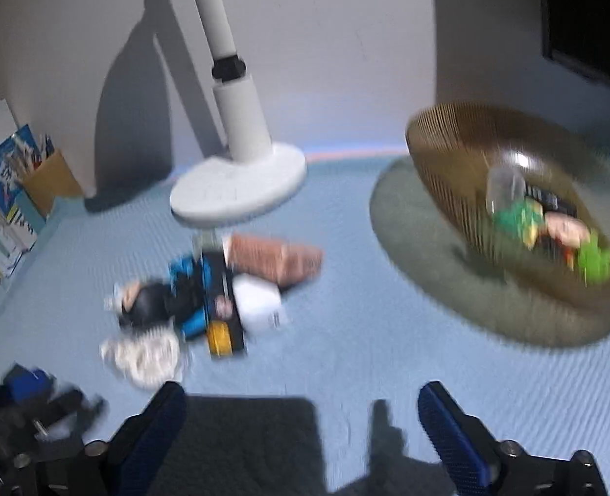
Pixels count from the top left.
The cardboard box at (54, 182) sits 0.377 m from the camera.
The camera's distance to the grey round mat at (419, 248) comes out to 0.217 m.
From the lens, the golden bowl at (541, 199) is about 0.227 m away.
Between the spot at (394, 428) and the green toy at (522, 218), the one closer to the camera is the spot at (394, 428).
Judging by eye, the spot at (229, 162) is 0.348 m from the camera.
Between the spot at (97, 326) and the spot at (218, 96), the one that comes first in depth is the spot at (97, 326).
Seen from the camera, the spot at (458, 319) lies at a depth of 0.168 m.
